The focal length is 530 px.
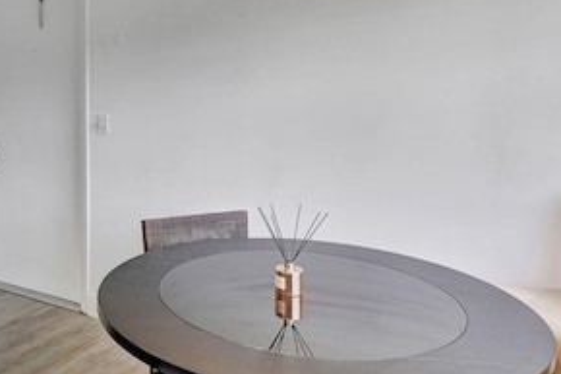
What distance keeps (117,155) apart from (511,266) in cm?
189

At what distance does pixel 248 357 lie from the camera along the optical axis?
1.21 m

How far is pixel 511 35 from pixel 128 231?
203 cm

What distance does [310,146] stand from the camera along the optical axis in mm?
2541

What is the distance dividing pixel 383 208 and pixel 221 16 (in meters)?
1.15

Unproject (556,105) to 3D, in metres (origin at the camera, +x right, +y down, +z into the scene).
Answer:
(0.97, -0.32, 2.26)

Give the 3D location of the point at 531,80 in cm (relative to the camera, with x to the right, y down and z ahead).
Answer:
(90, -42, 226)

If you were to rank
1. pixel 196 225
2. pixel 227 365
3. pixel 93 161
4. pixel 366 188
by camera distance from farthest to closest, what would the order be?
pixel 93 161
pixel 366 188
pixel 196 225
pixel 227 365

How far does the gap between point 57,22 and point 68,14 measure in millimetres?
108

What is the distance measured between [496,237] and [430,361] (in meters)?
1.22

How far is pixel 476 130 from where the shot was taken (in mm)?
2345

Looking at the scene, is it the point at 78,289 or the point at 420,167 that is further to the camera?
the point at 78,289

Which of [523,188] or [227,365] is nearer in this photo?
[227,365]

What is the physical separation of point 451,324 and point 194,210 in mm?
1553

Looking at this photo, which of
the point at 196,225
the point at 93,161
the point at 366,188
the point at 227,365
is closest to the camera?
the point at 227,365

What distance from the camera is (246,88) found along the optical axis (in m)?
2.59

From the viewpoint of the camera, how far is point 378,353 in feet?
4.29

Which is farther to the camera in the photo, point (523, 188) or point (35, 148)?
point (35, 148)

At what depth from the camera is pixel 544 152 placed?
230cm

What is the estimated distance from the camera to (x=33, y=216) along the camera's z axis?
3289mm

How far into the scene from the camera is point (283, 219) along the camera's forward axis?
8.63 ft

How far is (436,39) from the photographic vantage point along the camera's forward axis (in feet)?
7.63

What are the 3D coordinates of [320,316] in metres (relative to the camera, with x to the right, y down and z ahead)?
(0.08, 0.31, 1.47)
